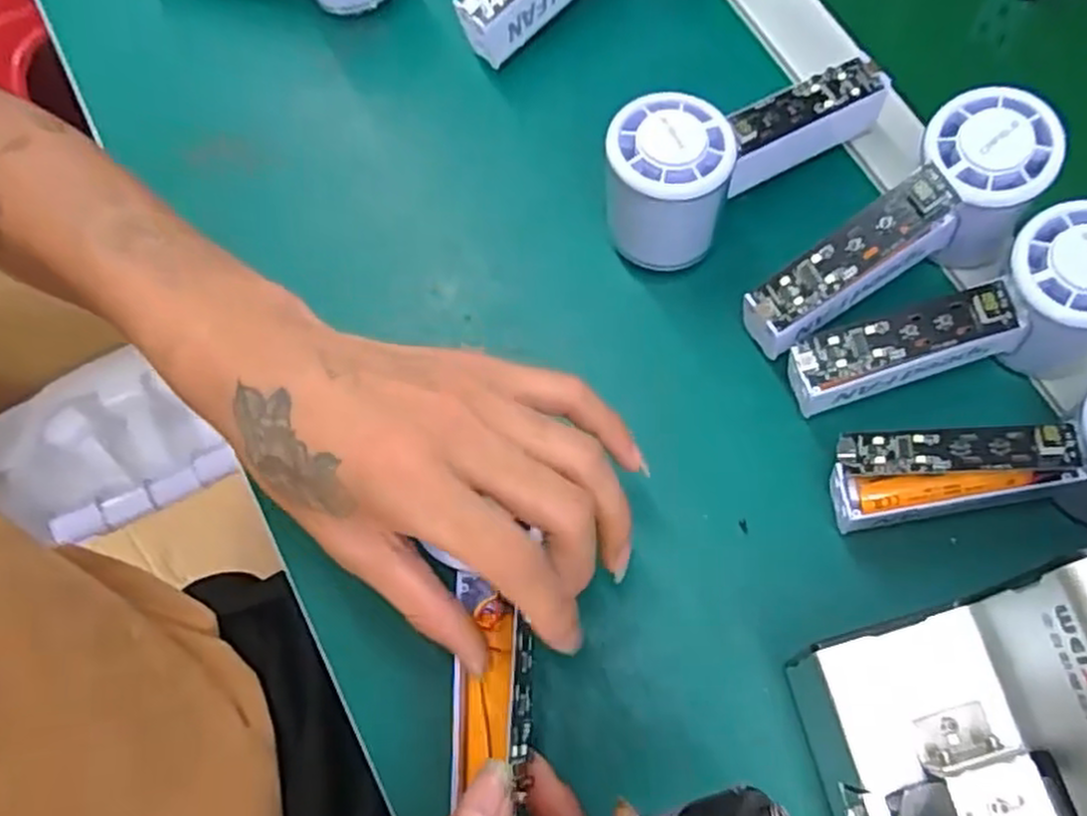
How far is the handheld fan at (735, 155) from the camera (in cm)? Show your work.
Opposite edges: (620, 255), (870, 59)
True size ≈ 15.4 cm
Apparent size = √((870 - 620)² + (255 - 59)²) = 318 px
Focal length ≈ 750 px
Distance = focal length · true size / apparent size = 750 · 15.4 / 318 = 36.3 cm
